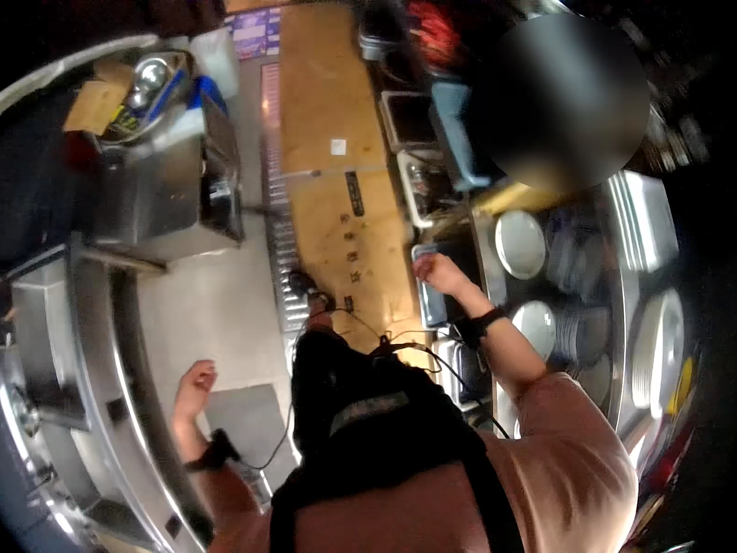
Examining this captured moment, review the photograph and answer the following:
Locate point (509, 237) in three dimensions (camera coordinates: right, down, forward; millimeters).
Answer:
(479, -130, 869)

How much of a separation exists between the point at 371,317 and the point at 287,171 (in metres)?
0.913

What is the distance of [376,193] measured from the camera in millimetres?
1473

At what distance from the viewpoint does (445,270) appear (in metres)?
0.502

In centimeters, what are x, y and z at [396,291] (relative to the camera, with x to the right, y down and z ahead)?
(13.7, 7.1, 136.9)

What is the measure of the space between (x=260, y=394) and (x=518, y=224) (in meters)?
1.392

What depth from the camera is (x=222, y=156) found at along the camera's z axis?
1210 millimetres

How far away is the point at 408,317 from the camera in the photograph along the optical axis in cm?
135.5

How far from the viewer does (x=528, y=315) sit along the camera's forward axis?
2.445ft

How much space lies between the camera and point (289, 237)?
1.408m

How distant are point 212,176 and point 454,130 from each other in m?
1.121

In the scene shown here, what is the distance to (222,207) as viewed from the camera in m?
1.210

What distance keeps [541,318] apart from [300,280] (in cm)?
108.4

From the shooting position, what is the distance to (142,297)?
113.1 cm

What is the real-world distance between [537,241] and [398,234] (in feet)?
2.445

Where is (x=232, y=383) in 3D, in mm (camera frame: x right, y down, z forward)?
(-681, 543, 1237)

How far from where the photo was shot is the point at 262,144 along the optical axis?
1592mm
